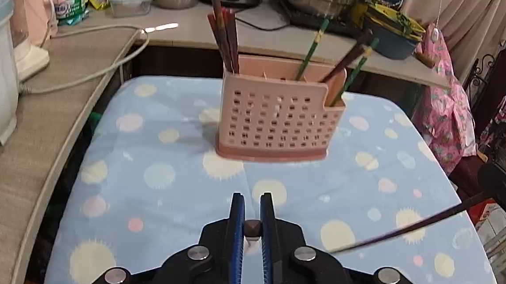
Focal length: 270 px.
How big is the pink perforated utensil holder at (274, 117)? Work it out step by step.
Real size ≈ 15.9 cm
Edges: (277, 161), (287, 59)
Apparent size = √((287 − 277)² + (161 − 59)²) = 102 px
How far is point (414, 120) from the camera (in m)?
0.995
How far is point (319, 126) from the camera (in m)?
0.399
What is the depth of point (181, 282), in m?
0.063
